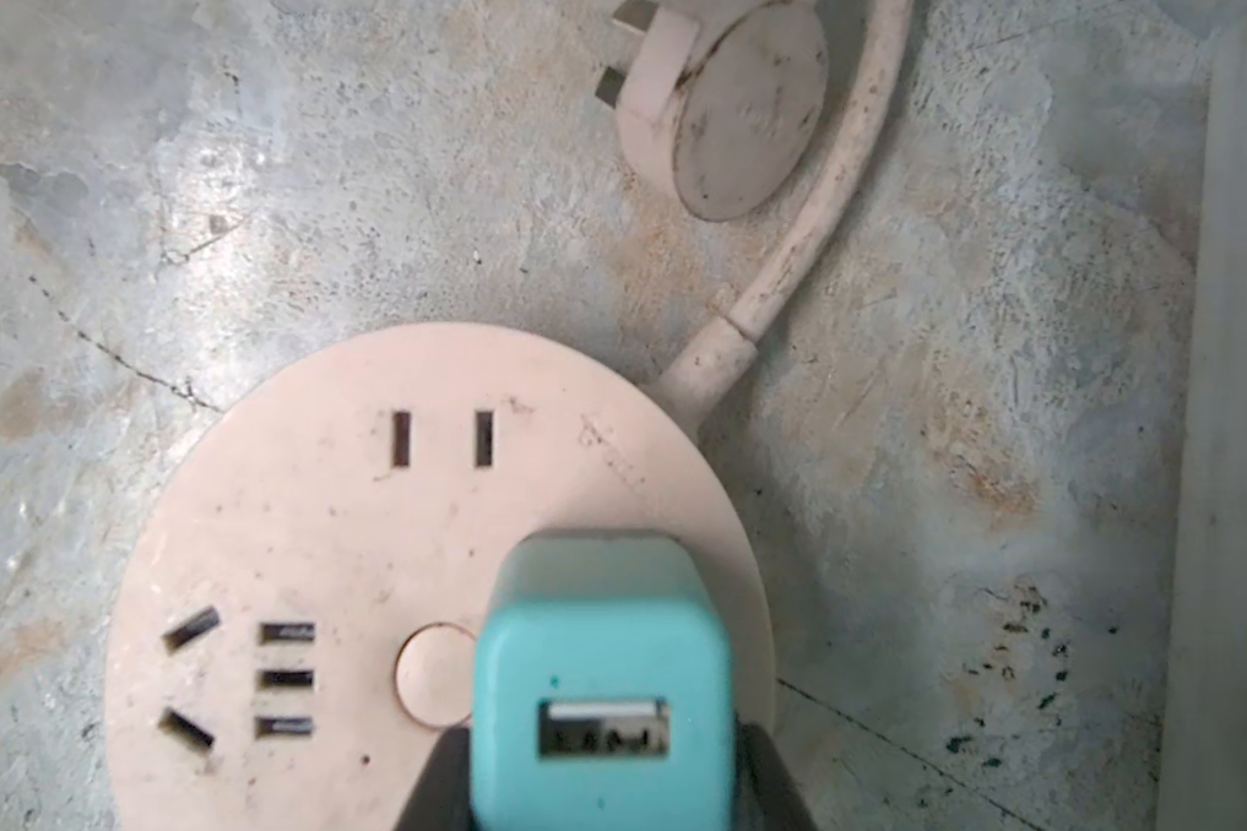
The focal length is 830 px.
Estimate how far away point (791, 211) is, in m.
0.157
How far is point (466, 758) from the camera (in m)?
0.085
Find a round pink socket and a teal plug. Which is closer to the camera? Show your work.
Round pink socket: at (307, 546), depth ≈ 12.5 cm
Teal plug: at (601, 723), depth ≈ 8.1 cm
Comparison: 8.1 < 12.5
Closer to the camera: teal plug
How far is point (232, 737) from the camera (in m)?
0.123
